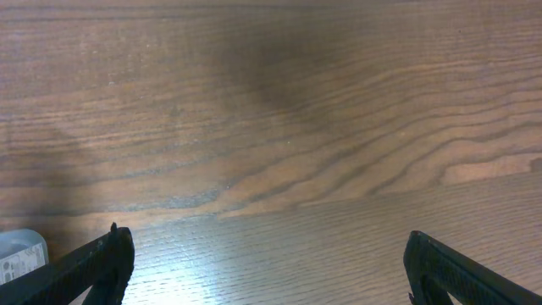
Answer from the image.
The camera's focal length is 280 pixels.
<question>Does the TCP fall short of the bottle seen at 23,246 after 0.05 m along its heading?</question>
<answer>yep</answer>
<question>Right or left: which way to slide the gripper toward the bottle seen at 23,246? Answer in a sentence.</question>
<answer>For the bottle seen at 23,246, it's left.</answer>
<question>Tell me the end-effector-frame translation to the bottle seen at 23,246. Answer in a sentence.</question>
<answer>Move the gripper 0.204 m left, 0.094 m down and 0.100 m forward.</answer>
